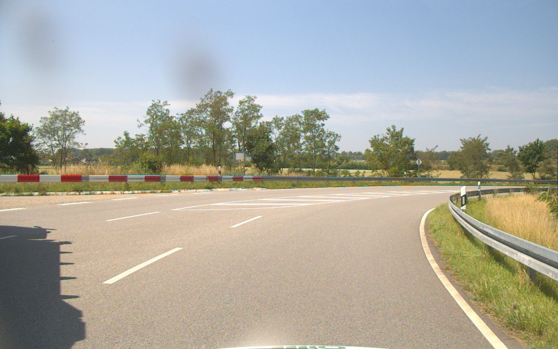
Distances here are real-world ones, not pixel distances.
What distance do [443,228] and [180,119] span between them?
2969 cm

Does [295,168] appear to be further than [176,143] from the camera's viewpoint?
Yes

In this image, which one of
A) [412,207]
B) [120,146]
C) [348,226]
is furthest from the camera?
[120,146]

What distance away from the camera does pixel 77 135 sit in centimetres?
3781

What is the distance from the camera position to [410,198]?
29548mm

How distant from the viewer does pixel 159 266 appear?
7204 millimetres

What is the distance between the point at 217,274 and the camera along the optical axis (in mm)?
6897

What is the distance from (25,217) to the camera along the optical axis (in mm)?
12521

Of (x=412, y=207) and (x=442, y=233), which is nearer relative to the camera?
(x=442, y=233)

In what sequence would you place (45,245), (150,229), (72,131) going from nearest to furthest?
(45,245), (150,229), (72,131)

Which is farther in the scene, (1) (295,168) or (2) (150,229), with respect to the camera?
(1) (295,168)

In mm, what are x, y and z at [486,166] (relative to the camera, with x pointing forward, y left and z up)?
(62731, -27146, 661)

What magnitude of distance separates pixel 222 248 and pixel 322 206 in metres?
12.0

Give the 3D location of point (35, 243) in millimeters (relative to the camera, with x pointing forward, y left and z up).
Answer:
(8777, 4641, -1281)

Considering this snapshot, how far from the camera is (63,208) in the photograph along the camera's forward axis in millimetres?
14966

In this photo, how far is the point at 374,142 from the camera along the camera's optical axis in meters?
58.4

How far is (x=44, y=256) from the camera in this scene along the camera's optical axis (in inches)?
296

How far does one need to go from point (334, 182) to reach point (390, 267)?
3139cm

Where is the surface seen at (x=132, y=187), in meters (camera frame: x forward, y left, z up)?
(24.36, 7.81, -0.77)

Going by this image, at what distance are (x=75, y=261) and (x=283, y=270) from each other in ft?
10.8

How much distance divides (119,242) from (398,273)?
5.39 meters

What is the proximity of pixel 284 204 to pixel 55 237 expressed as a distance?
39.0 feet

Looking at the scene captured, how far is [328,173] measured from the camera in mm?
43264
